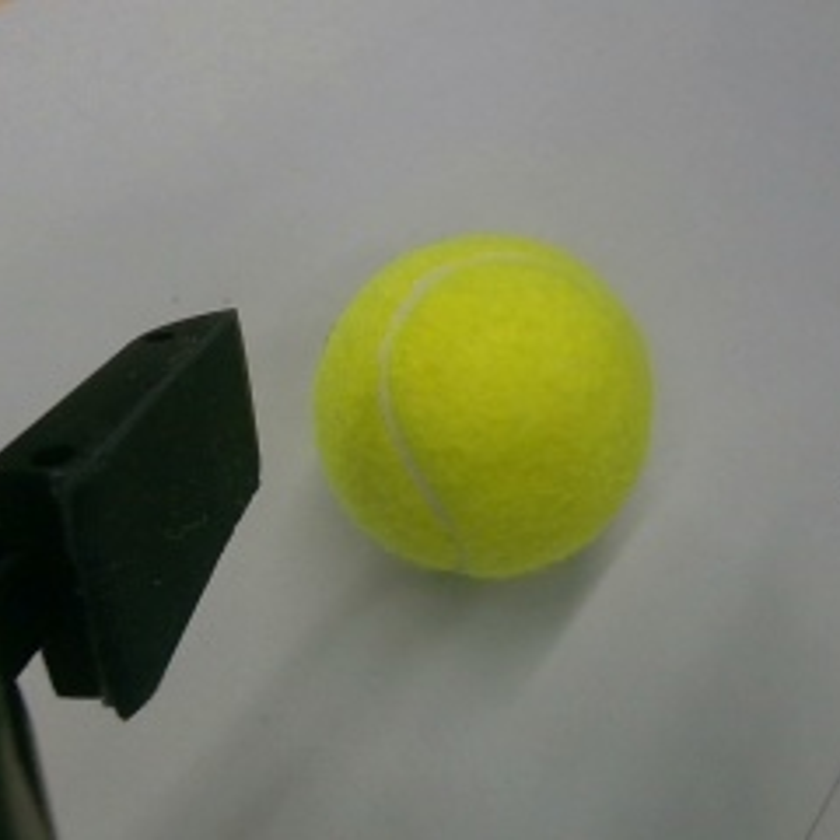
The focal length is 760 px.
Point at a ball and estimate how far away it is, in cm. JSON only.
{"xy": [484, 407], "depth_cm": 12.1}
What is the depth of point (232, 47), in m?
0.225
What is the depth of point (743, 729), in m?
0.165
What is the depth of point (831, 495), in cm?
19.5
